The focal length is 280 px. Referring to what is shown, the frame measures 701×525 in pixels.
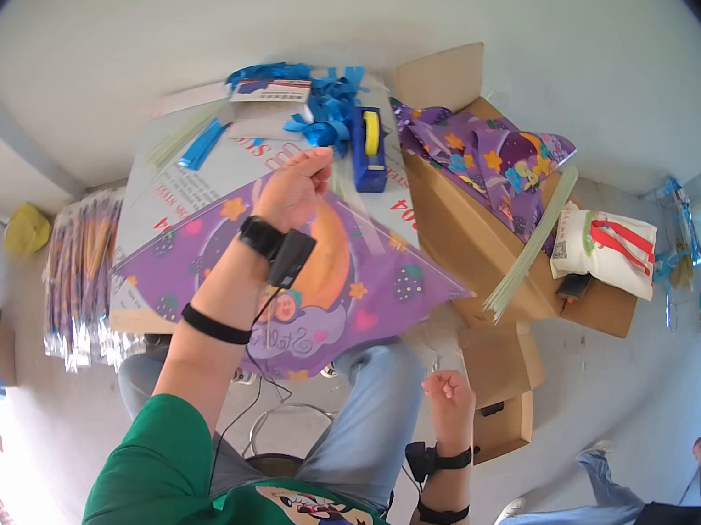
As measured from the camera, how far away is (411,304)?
1.970 feet

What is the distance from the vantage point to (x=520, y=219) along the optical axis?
63.4cm

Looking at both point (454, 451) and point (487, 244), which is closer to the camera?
point (454, 451)

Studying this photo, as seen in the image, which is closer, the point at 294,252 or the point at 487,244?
the point at 294,252

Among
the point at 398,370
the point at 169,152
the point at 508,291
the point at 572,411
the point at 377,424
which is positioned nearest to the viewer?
the point at 377,424

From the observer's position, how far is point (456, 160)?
65.0cm

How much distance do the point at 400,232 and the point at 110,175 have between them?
100.0 centimetres

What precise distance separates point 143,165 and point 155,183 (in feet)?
0.34

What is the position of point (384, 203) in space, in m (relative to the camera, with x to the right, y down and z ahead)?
(0.080, -0.139, 0.654)

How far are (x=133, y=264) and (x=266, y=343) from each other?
406mm

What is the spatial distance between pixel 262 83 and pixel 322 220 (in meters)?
0.43

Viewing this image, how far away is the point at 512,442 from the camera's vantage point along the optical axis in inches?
35.36

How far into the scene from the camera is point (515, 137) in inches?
26.14

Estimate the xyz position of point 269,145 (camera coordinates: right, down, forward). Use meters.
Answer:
(-0.208, -0.305, 0.665)

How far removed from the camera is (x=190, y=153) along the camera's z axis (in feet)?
2.09

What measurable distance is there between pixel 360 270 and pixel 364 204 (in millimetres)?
157

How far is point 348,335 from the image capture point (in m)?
0.57

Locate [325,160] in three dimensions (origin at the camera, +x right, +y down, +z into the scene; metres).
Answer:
(-0.032, -0.134, 0.354)

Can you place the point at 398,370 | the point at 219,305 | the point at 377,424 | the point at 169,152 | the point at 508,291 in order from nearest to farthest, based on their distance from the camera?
the point at 219,305 < the point at 377,424 < the point at 398,370 < the point at 508,291 < the point at 169,152

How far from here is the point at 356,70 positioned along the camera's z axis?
2.454 ft

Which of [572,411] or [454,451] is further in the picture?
[572,411]

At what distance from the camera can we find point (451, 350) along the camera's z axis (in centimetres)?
100.6

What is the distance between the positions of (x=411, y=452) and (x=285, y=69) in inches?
38.48
